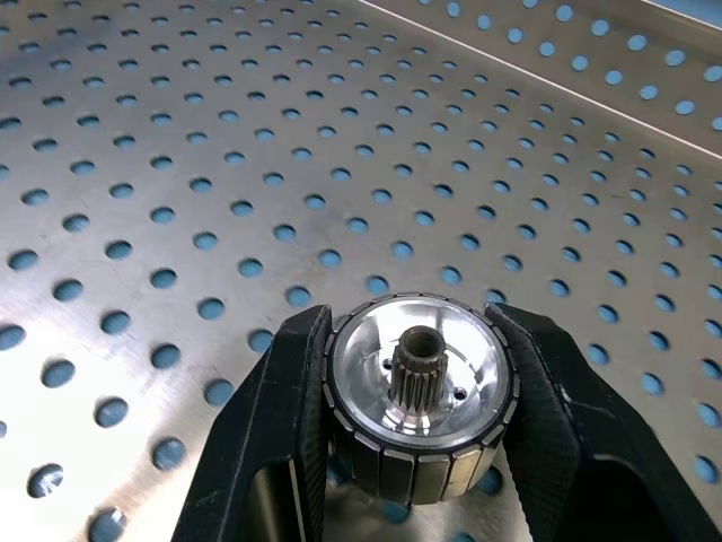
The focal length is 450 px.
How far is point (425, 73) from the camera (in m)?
0.20
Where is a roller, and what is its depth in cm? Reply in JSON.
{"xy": [417, 391], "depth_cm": 7.8}
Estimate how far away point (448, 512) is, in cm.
10.1
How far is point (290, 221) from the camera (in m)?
0.14
